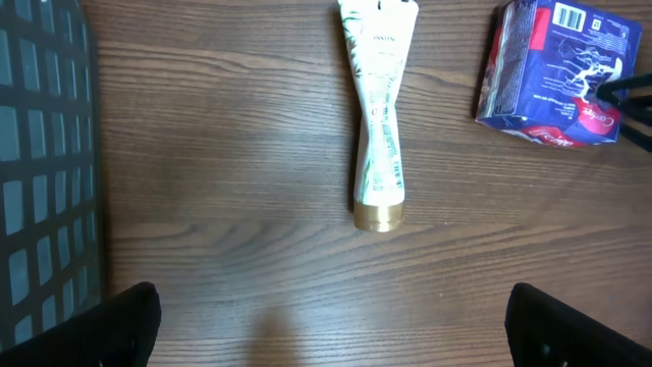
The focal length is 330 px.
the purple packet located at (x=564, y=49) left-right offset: 21 cm right
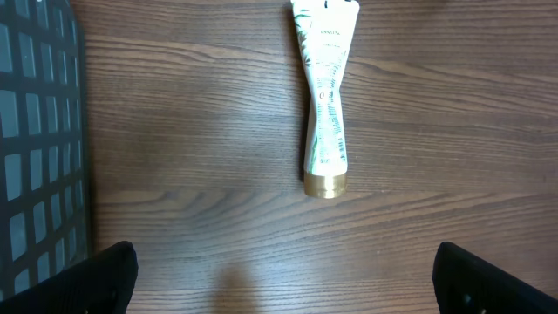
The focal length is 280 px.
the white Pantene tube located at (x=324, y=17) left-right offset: 4 cm right
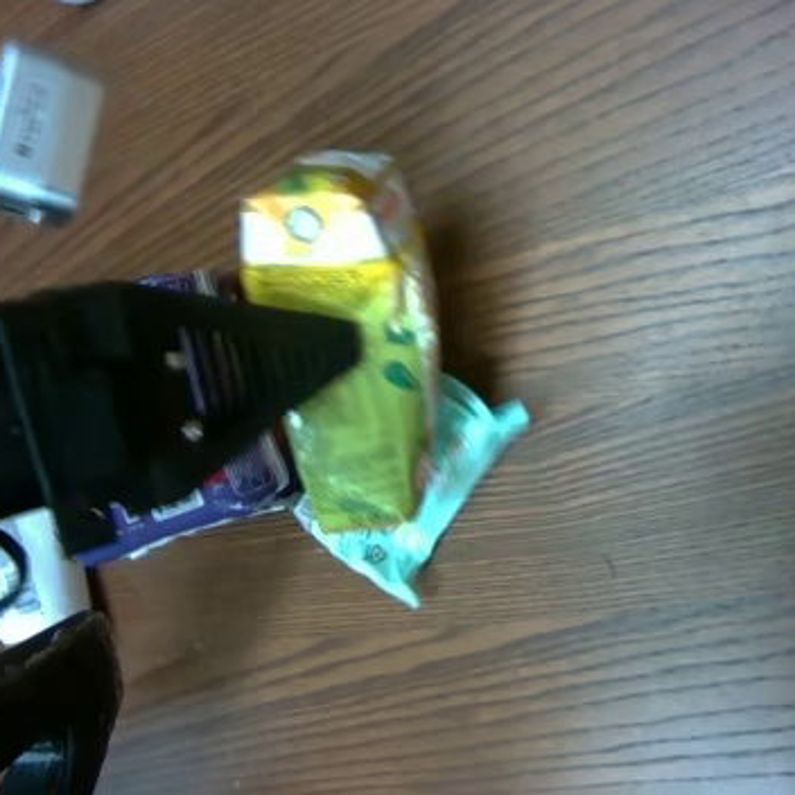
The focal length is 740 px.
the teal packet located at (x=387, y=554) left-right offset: 4 cm left
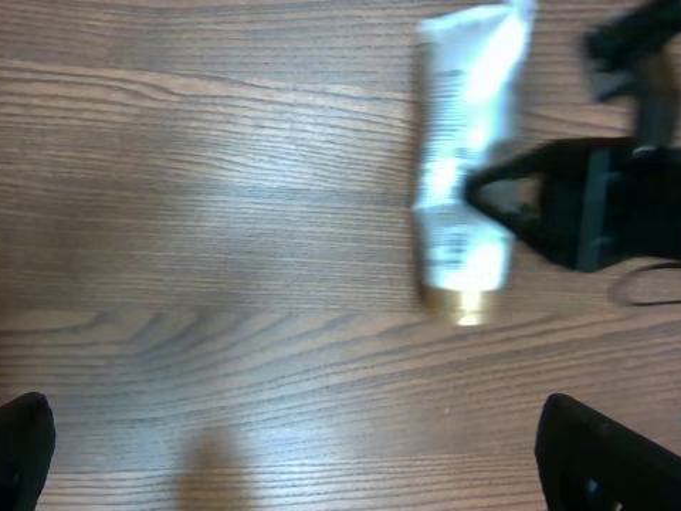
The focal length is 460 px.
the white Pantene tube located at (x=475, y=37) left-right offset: 13 cm right
